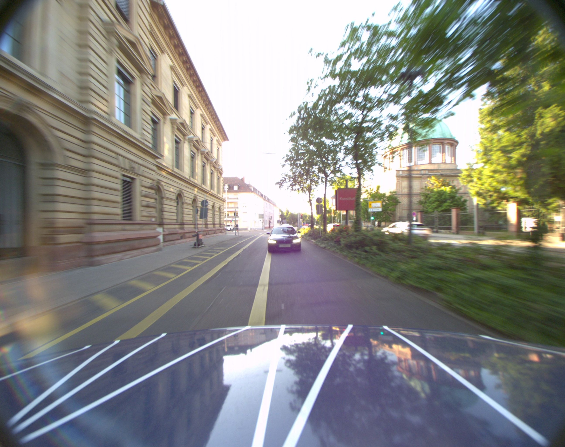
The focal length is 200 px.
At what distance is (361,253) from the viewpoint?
24.8 ft

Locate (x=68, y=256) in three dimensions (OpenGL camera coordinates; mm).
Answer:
(-7444, -1062, -6852)

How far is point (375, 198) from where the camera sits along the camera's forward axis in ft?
118

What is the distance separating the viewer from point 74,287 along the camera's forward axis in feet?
18.5

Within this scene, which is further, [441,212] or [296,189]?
[441,212]

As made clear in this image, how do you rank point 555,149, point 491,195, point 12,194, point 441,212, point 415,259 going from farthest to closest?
1. point 441,212
2. point 491,195
3. point 555,149
4. point 12,194
5. point 415,259

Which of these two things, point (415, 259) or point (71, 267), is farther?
point (71, 267)

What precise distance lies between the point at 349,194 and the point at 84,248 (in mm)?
12189

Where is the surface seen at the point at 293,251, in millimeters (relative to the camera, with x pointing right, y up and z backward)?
(590, -1550, -11805)

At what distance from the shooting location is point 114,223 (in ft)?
28.4

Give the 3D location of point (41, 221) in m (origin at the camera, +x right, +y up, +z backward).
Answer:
(-7.90, 0.13, -6.47)

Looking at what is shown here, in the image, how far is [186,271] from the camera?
773cm

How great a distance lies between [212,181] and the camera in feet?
91.3

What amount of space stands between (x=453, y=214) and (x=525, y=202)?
6150mm

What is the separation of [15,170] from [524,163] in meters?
25.7

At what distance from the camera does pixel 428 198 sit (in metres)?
30.3

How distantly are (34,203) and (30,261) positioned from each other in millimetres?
1874

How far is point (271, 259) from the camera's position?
9.52 meters

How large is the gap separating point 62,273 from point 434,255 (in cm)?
1180

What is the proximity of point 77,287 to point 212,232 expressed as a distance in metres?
20.2

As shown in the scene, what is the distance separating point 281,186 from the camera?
19.8 m

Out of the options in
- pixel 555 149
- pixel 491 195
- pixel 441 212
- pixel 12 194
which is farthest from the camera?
pixel 441 212

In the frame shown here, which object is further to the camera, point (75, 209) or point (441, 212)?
point (441, 212)
